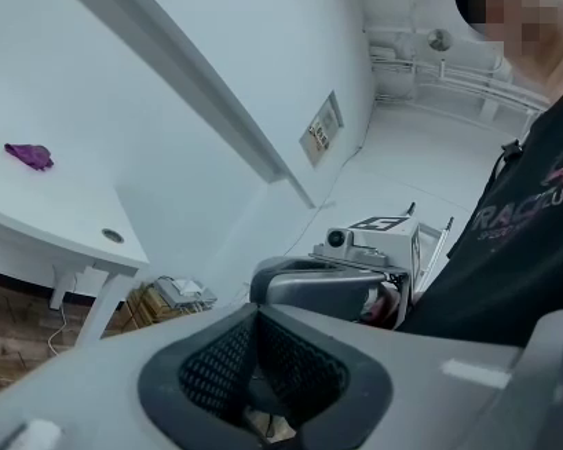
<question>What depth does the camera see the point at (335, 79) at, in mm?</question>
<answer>It's 1404 millimetres away.</answer>
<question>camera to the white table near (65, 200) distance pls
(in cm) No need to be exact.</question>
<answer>The camera is 38 centimetres from the white table near (65, 200).</answer>
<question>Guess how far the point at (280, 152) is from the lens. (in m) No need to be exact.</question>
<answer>Roughly 1.30 metres from the viewpoint.</answer>
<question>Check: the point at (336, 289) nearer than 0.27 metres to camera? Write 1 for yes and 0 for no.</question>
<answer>1</answer>
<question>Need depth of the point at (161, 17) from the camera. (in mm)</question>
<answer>Somewhere near 485 millimetres.</answer>
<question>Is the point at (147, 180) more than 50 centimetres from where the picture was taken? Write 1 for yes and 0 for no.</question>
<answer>1</answer>
